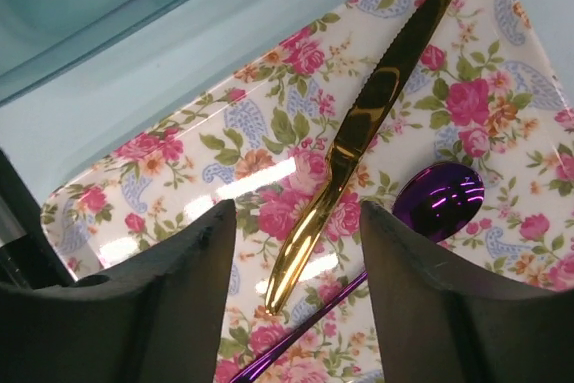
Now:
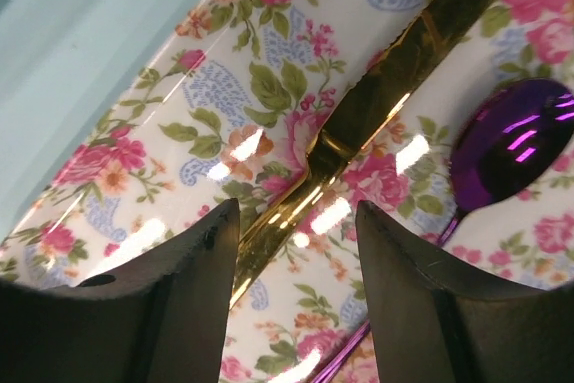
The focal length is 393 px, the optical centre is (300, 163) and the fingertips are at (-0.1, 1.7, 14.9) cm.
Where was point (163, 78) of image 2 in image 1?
[214, 102]
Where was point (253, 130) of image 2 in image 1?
[264, 153]
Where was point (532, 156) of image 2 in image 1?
[449, 216]
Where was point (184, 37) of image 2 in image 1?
[237, 79]
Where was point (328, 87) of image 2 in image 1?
[323, 136]
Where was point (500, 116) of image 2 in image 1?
[430, 182]
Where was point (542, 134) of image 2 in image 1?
[456, 201]
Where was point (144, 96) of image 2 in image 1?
[197, 110]
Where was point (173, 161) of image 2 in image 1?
[201, 161]
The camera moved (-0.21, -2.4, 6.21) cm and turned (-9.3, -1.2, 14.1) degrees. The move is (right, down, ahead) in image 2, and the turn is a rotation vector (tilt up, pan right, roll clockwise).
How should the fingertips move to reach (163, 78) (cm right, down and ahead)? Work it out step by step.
Match in image 1: (214, 102)
Lens distortion: small
With the camera's turn undone = (214, 102) rotated by (9.3, 1.2, -14.1) degrees = (199, 58)
Shift in x = 199 - 163 = 36 px
Pixels from centre = 199 - 300 = -101 px
Depth = (focal length · move right - pixels from centre · move ahead) / shift = (393 · (-0.21) - (-101) · 6.21) / 36 = (-82.53 - (-627.21)) / 36 = 544.68 / 36 = 15.1 cm
Right of the camera = (x - centre x) · depth / focal length = (163 - 300) · 15.1 / 393 = -5.3 cm
Down from the camera = (y - centre y) · depth / focal length = (78 - 163) · 15.1 / 393 = -3.3 cm
From the fingertips = (right, down, depth) - fingertips = (-5.3, -3.3, 15.1) - (-0.1, 1.7, 14.9) = (-5.2, -5.0, 0.2) cm
Between the fingers? no
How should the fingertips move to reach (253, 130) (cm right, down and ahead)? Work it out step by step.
Match in image 1: (264, 153)
Lens distortion: small
With the camera's turn undone = (264, 153) rotated by (9.3, 1.2, -14.1) degrees = (262, 97)
Shift in y = 97 - 130 = -33 px
Pixels from centre = 97 - 163 = -66 px
Depth = (focal length · move down - pixels from centre · move ahead) / shift = (393 · (-2.4) - (-66) · 6.21) / (-33) = (-943.2 - (-409.86)) / (-33) = -533.34 / (-33) = 16.2 cm
Right of the camera = (x - centre x) · depth / focal length = (253 - 300) · 16.2 / 393 = -1.9 cm
Down from the camera = (y - centre y) · depth / focal length = (130 - 163) · 16.2 / 393 = -1.4 cm
From the fingertips = (right, down, depth) - fingertips = (-1.9, -1.4, 16.2) - (-0.1, 1.7, 14.9) = (-1.8, -3.1, 1.3) cm
Between the fingers? no
